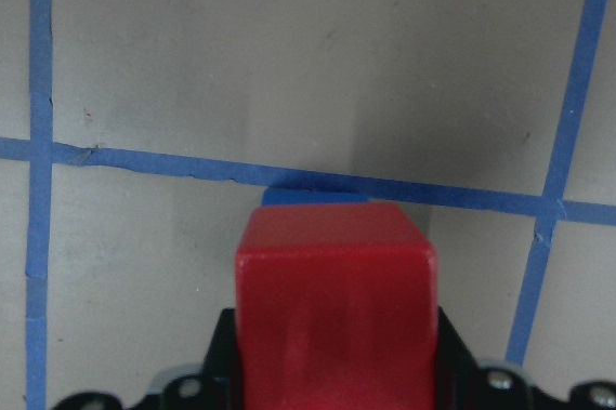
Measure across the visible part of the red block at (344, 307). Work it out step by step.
Actual size ≈ 5.0 cm
Endpoints: (237, 307), (435, 307)
Apparent size = 435 − 237 = 198 px
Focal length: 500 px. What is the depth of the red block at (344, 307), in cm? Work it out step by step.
Distance = focal length × actual size / apparent size = 500 × 5.0 / 198 = 12.6 cm
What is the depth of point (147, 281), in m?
0.243
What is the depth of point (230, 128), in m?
0.228
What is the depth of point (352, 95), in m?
0.226
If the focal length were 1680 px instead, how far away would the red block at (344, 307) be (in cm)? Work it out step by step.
Distance = focal length × actual size / apparent size = 1680 × 5.0 / 198 = 42.4 cm
